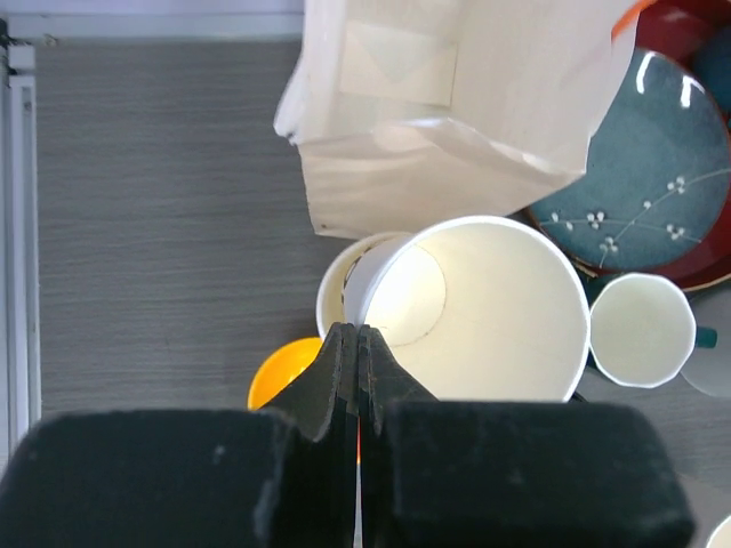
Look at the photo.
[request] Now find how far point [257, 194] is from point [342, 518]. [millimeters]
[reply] 379 mm
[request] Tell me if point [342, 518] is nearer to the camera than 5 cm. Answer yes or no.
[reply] No
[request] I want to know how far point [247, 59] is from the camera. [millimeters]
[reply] 425 mm
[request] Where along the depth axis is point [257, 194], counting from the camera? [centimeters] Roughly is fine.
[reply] 42 cm
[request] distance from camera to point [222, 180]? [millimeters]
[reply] 419 mm
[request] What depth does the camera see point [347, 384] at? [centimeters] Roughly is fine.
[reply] 9 cm
